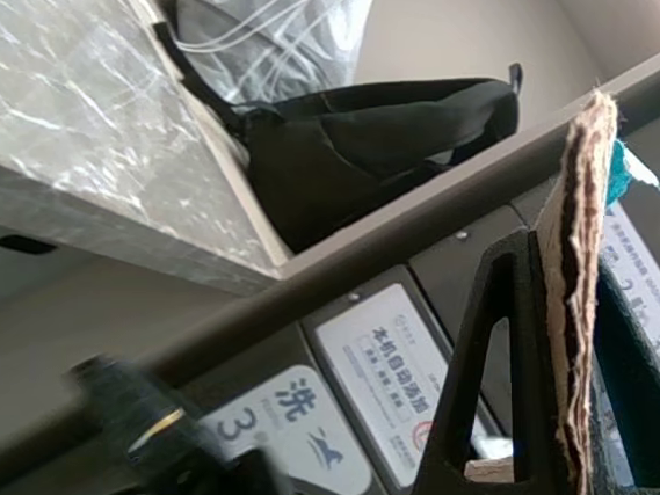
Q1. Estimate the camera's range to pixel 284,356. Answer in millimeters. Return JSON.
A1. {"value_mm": 810}

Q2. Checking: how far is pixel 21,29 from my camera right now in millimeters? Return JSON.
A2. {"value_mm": 555}

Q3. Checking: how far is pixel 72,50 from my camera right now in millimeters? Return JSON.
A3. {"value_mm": 636}

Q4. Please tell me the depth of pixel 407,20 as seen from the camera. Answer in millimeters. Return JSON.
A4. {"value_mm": 1095}

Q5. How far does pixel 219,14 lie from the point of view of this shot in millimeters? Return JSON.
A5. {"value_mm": 1067}

